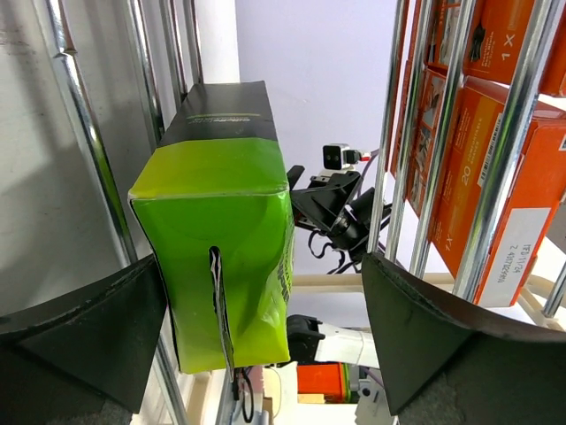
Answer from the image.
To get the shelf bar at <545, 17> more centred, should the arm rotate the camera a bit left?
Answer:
no
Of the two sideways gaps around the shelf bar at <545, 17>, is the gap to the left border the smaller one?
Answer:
no
